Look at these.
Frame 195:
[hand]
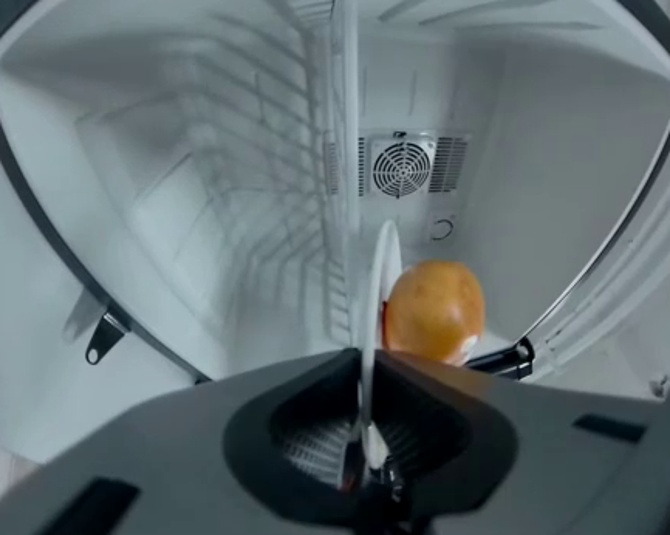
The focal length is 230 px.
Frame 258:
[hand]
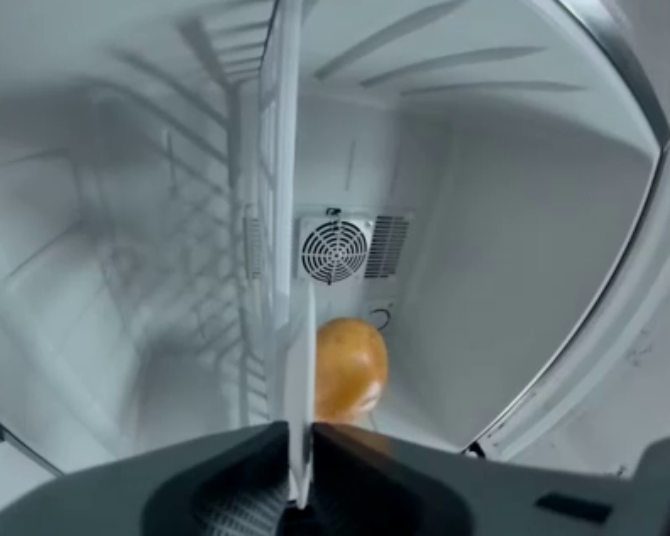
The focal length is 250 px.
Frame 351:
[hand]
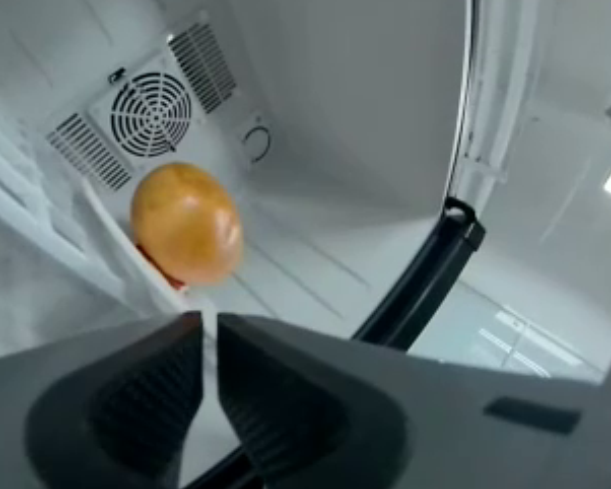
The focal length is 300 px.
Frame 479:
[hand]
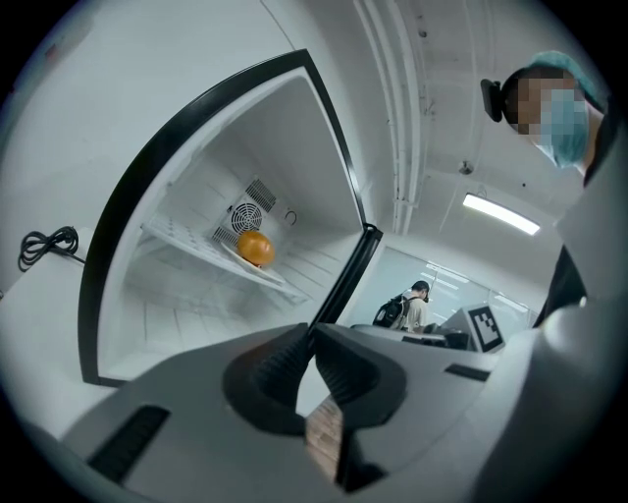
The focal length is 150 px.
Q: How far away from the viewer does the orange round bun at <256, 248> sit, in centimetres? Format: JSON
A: {"result_cm": 27.9}
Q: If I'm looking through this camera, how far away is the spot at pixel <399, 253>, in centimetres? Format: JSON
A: {"result_cm": 287.4}
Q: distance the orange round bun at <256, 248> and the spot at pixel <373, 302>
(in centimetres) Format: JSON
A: {"result_cm": 288.1}
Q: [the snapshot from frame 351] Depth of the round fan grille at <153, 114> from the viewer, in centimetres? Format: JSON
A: {"result_cm": 22.8}
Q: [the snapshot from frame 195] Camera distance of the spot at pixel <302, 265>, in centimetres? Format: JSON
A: {"result_cm": 41.8}
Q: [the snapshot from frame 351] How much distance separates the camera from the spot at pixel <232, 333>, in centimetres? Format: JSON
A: {"result_cm": 10.3}
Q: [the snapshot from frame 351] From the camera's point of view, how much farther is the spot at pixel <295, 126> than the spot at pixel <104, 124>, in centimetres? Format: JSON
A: {"result_cm": 14.8}
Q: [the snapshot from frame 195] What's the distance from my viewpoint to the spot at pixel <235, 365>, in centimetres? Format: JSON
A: {"result_cm": 29.8}
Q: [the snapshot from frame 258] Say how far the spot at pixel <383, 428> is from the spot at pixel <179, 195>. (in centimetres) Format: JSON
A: {"result_cm": 36.0}
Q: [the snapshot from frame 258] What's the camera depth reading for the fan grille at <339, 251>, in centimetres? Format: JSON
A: {"result_cm": 30.4}
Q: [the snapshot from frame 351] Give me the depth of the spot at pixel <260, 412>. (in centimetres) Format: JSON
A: {"result_cm": 9.8}
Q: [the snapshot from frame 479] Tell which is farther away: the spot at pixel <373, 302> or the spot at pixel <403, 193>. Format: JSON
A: {"result": "spot at pixel <373, 302>"}
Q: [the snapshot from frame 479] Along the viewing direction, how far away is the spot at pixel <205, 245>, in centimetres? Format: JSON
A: {"result_cm": 19.9}
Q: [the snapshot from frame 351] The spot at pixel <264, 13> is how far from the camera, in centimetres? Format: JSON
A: {"result_cm": 22.7}
